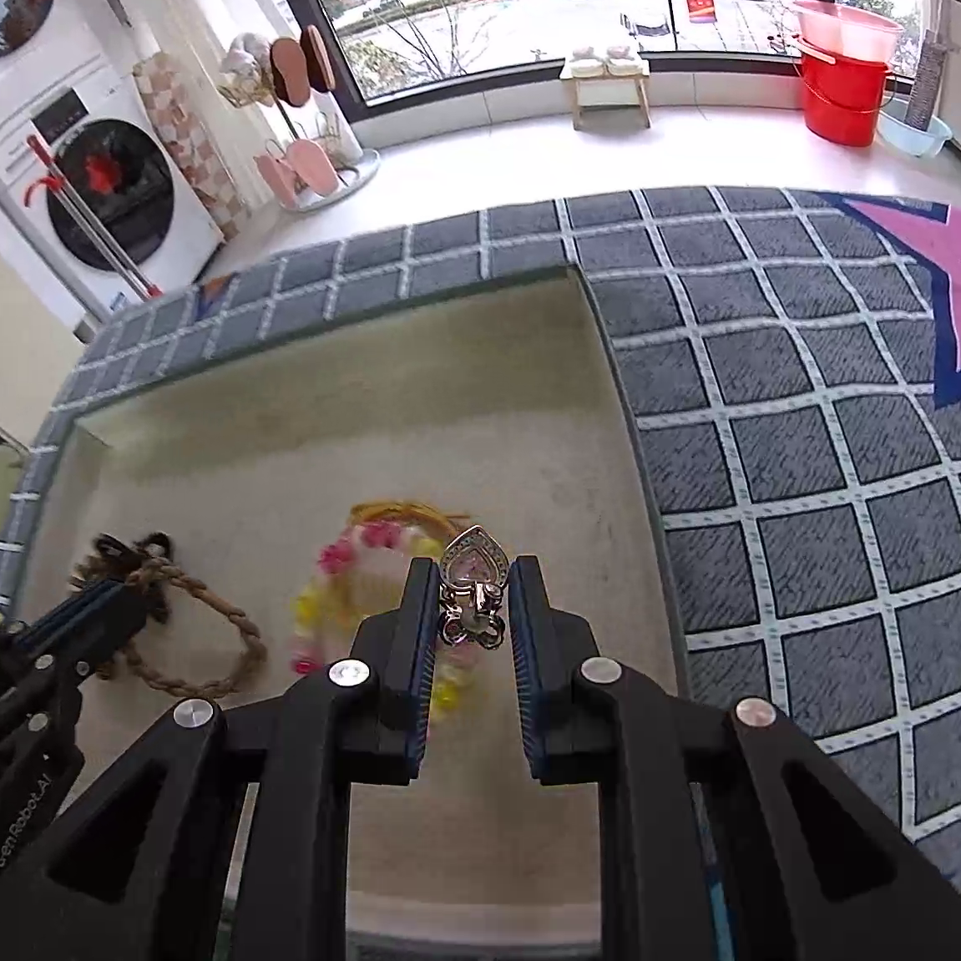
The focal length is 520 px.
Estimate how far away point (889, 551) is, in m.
0.12
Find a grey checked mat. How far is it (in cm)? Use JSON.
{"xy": [860, 461], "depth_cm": 14.1}
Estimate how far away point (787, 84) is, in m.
1.16
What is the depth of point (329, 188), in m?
1.51
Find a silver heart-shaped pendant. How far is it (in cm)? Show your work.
Position in the image: (476, 586)
Edges: (469, 644), (476, 525)
Apparent span = sqrt((476 - 469)^2 + (644 - 525)^2) = 119 px
Physical span: about 3.1 cm
Depth = focal length * physical span / apparent span = 520 * 3.1 / 119 = 13.5 cm
